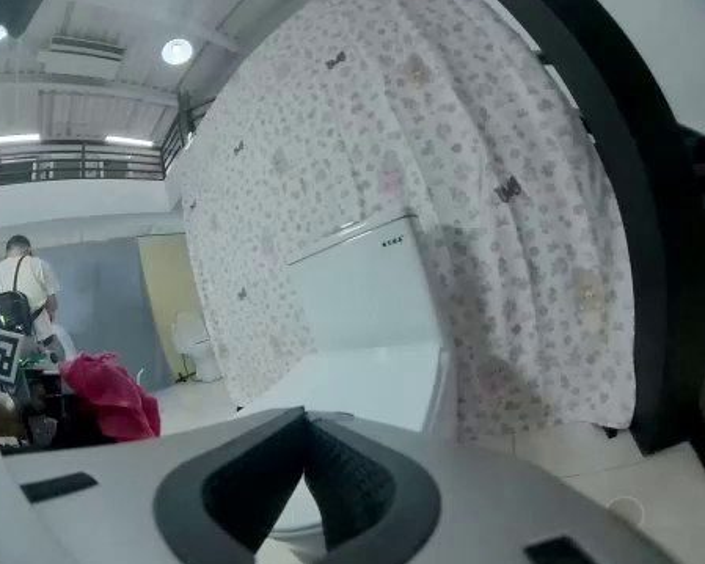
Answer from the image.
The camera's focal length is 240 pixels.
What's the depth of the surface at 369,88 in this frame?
0.682m.
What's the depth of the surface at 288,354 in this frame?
1.007m.
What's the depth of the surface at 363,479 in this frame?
0.066m.
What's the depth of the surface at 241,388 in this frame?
1.234m.
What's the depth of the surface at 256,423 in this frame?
0.083m.
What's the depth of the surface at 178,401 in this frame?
1.603m.
